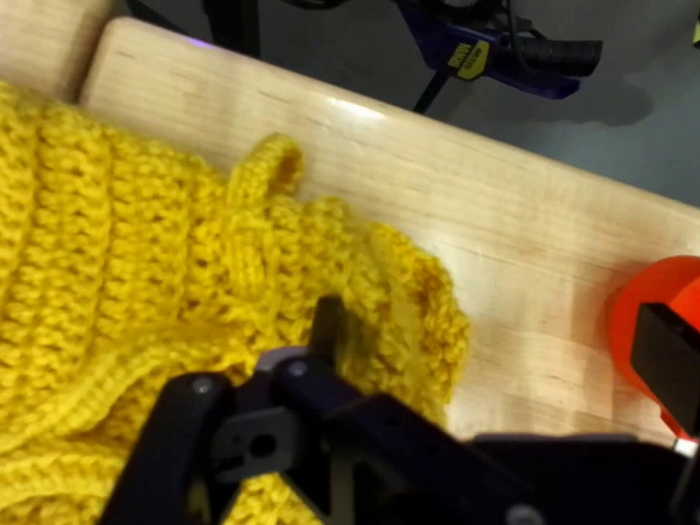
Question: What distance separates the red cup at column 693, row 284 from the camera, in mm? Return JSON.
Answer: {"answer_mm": 178}

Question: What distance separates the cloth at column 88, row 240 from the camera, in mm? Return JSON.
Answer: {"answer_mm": 178}

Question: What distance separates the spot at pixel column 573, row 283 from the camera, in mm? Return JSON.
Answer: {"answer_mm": 218}

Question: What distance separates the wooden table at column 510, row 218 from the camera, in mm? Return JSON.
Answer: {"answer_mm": 217}

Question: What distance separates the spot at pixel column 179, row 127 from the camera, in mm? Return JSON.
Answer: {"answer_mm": 204}

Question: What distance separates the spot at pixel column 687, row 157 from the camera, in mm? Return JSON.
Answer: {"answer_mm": 1440}

